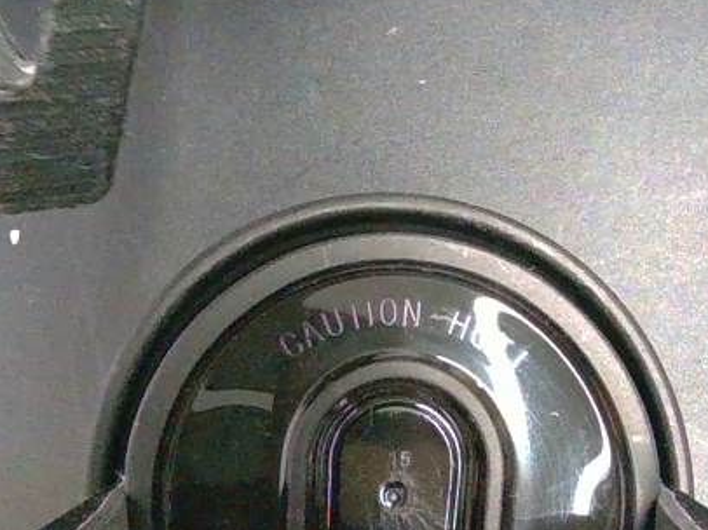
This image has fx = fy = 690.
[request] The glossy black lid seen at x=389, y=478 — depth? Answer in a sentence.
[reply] Along the camera's viewing axis, the glossy black lid seen at x=389, y=478 is 8.9 cm out.
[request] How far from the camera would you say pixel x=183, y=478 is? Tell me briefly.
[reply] Pixel x=183, y=478 has a depth from the camera of 9.0 cm.
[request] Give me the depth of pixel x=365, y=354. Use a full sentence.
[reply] The distance between the camera and pixel x=365, y=354 comes out to 9.0 cm.
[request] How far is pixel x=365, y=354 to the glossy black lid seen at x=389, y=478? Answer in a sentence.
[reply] In the real scene, pixel x=365, y=354 and the glossy black lid seen at x=389, y=478 are separated by 1.7 cm, point to point.
